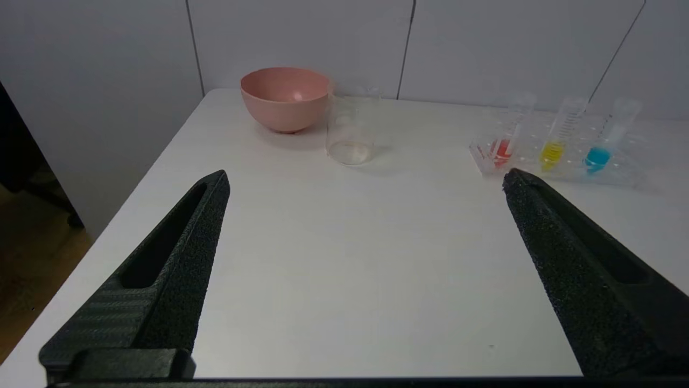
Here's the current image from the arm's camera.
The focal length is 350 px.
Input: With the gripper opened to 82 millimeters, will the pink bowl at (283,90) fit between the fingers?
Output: Nope.
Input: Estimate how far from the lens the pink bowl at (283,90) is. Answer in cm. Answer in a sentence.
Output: The z-distance from the camera to the pink bowl at (283,90) is 62.0 centimeters.
